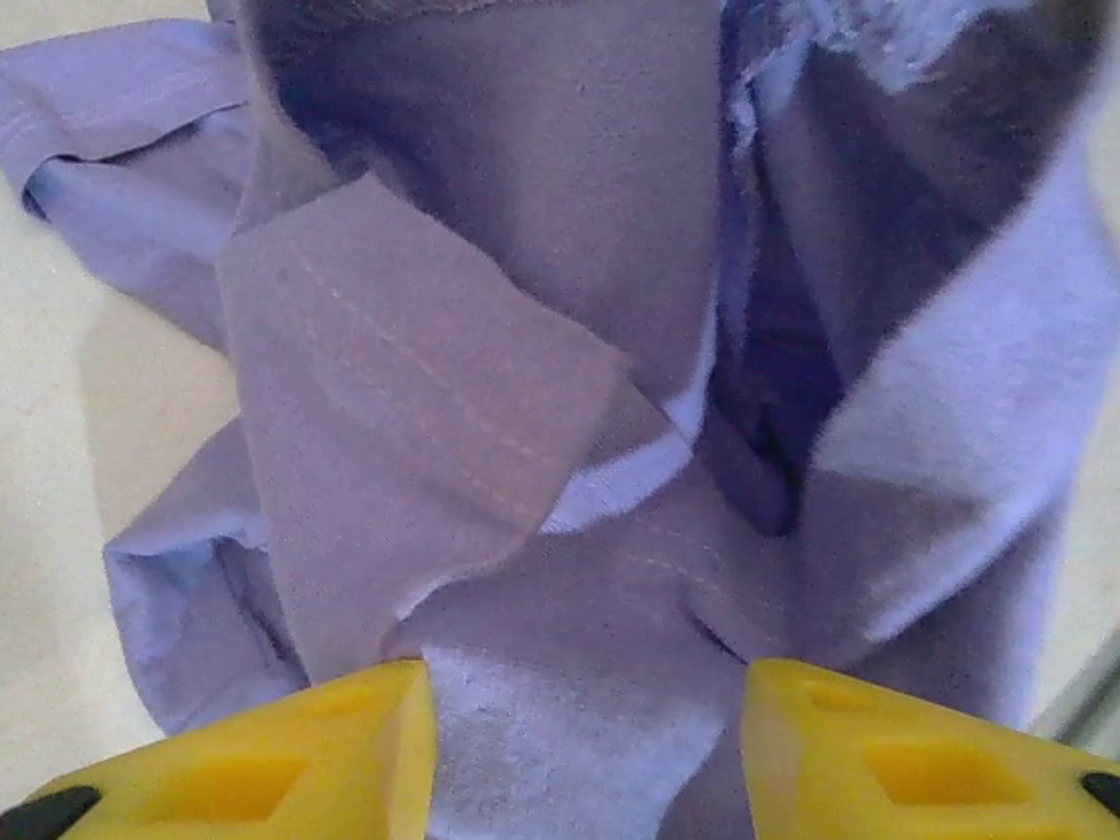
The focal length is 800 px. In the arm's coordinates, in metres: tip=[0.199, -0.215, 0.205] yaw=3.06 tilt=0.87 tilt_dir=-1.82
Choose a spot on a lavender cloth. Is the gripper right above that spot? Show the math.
Lavender cloth: at (501, 455)
Where the gripper would land: (483, 730)
Error right in the picture: about -0.012 m, after correcting for the viewing angle (in raw pixels, the point is right of the landing spot)
Error up in the picture: about 0.026 m
Picture right, in the arm's axes = (cos(yaw), sin(yaw)) = (cos(3.06), sin(3.06)) = (-0.997, 0.082)
Picture up, in the arm's axes = (-sin(yaw), cos(yaw)) = (-0.082, -0.997)
Move = error right * picture right + error up * picture up = -0.012 * (-0.997, 0.082) + 0.026 * (-0.082, -0.997) = (0.010, -0.027) m
New position = tip + move = (0.199, -0.215) + (0.010, -0.027) = (0.209, -0.242) m
Distance to move = sqrt(0.010^2 + (-0.027)^2) = 0.029 m
Lined up (within 0.02 m)? 0.029 >= 0.02, so no
